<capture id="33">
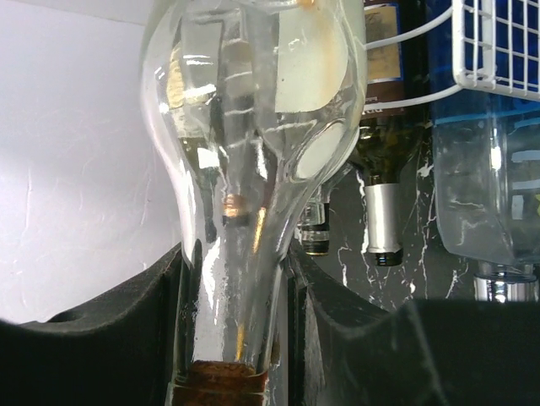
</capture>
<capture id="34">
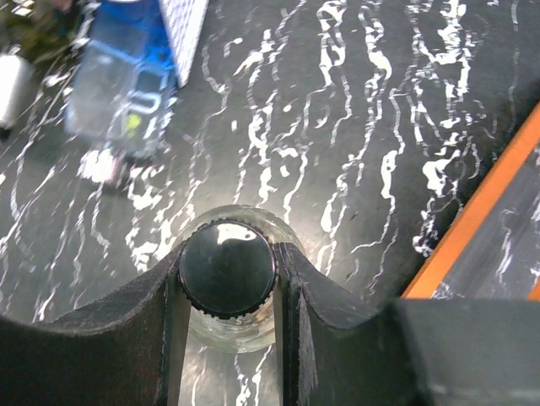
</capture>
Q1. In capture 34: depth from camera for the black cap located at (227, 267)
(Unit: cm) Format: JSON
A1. {"result_cm": 10.6}

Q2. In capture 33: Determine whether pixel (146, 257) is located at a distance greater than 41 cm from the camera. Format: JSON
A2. {"result": true}

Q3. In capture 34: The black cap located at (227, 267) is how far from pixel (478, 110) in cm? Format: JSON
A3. {"result_cm": 41.9}

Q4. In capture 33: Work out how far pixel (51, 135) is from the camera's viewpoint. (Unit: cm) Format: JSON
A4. {"result_cm": 60.1}

